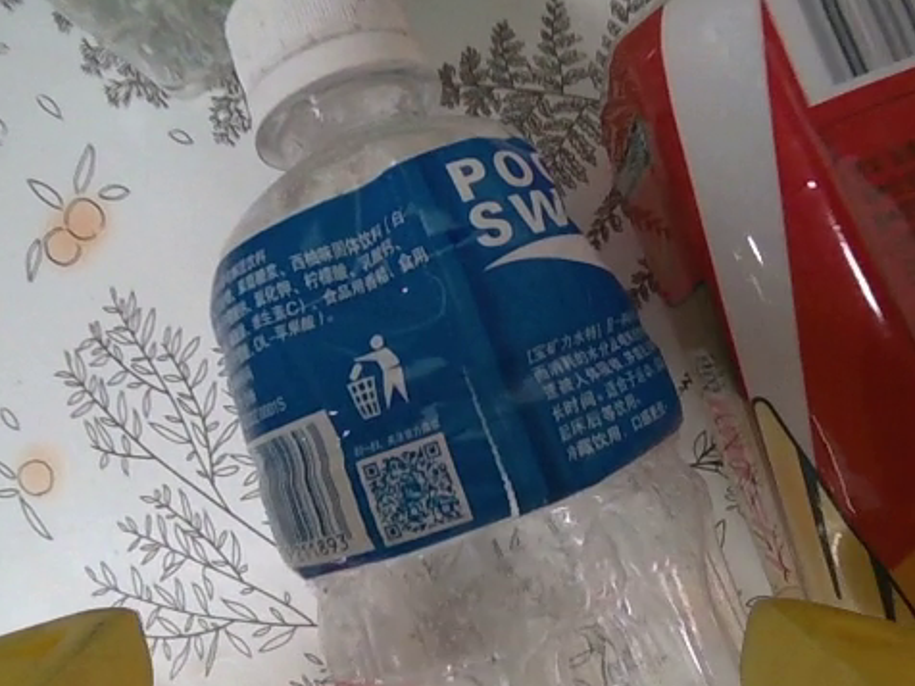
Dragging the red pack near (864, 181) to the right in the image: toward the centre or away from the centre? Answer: away from the centre
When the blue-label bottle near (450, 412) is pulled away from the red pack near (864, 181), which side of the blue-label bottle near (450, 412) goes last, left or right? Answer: right
